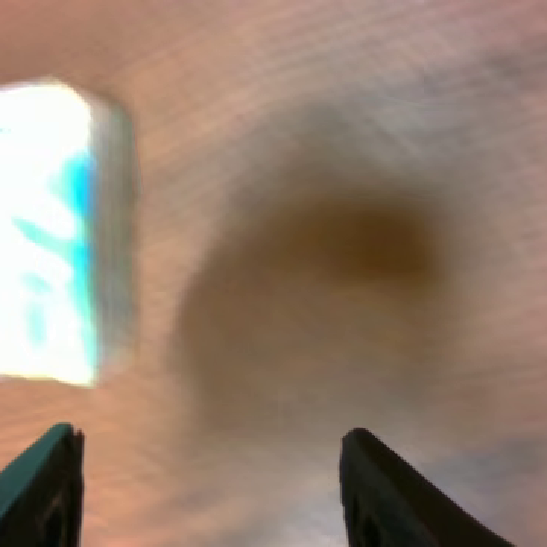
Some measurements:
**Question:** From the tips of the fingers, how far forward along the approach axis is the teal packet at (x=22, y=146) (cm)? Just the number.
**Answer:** 5.1

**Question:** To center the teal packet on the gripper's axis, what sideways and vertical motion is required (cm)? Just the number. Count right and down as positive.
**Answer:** (-5.1, -4.9)

